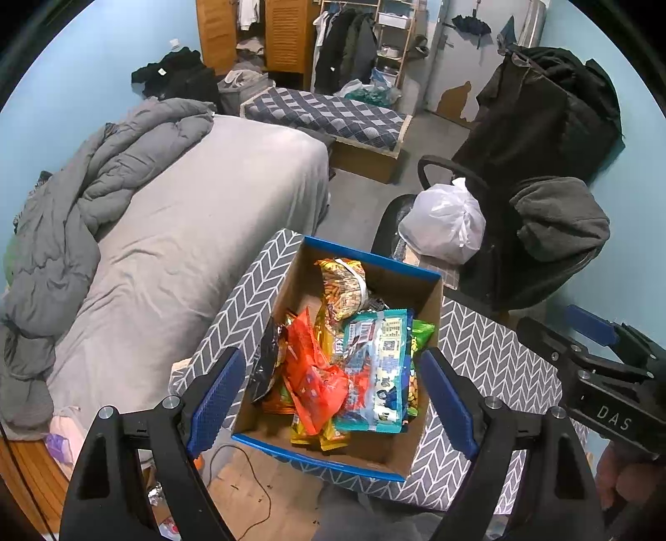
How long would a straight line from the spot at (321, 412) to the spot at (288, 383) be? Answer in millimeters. Straight line: 68 mm.
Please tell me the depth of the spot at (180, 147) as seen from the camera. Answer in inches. It's roughly 37.8 in from the lens.
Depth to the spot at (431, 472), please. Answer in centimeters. The camera is 31.9 cm from the spot at (431, 472).
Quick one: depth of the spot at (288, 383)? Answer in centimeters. The spot at (288, 383) sits about 32.2 cm away.
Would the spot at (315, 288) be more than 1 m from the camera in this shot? no
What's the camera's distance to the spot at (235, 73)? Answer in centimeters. About 134.9 cm from the camera.
